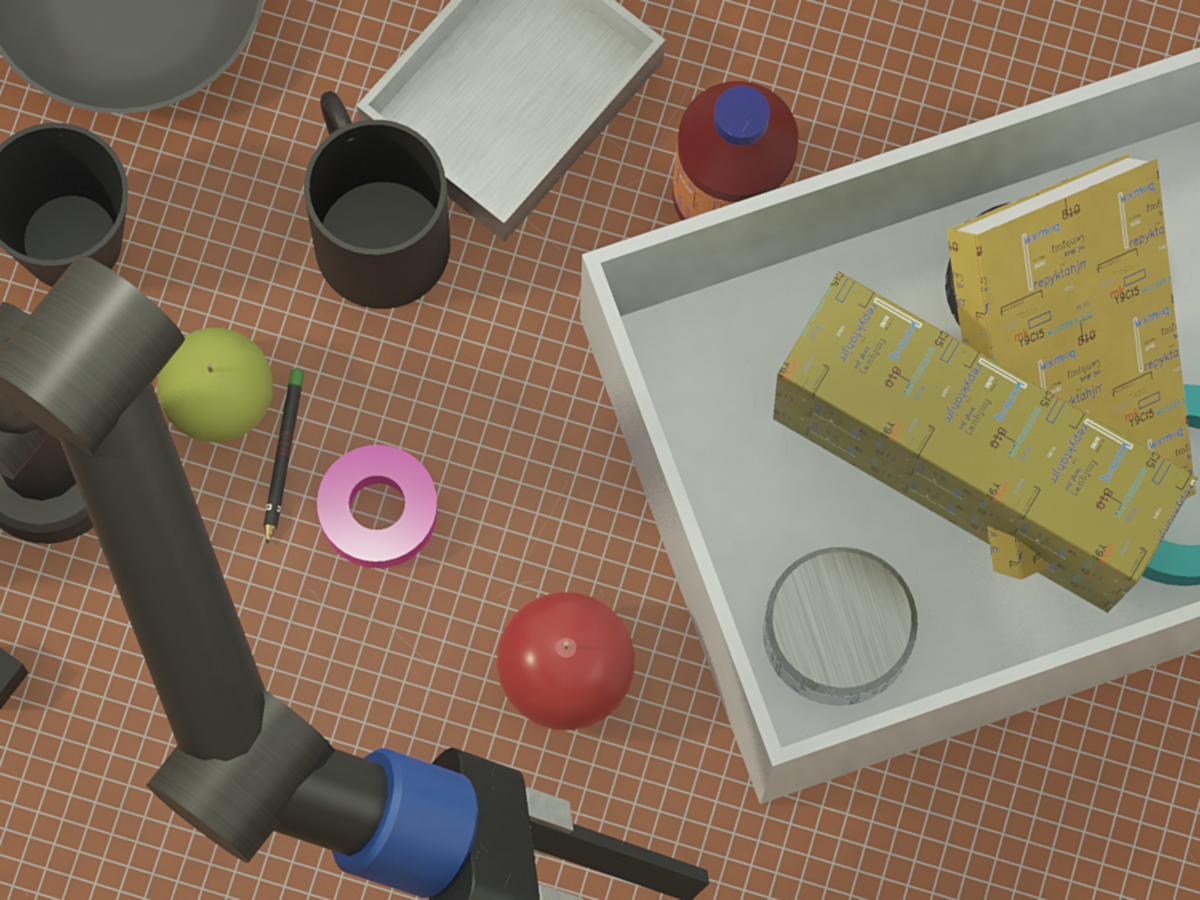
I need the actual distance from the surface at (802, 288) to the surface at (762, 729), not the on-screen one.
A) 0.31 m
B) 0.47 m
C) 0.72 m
A) 0.31 m
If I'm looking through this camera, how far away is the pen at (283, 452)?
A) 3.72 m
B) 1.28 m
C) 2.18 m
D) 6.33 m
C) 2.18 m
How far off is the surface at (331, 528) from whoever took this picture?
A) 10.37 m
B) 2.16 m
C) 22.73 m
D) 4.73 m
B) 2.16 m
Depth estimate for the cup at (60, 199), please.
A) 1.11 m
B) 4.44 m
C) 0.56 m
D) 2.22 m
D) 2.22 m
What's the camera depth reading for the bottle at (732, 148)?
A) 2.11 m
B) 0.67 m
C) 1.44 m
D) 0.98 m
A) 2.11 m
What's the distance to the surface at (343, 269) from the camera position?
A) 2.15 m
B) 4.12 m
A) 2.15 m
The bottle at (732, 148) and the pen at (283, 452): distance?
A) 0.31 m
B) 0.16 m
A) 0.31 m
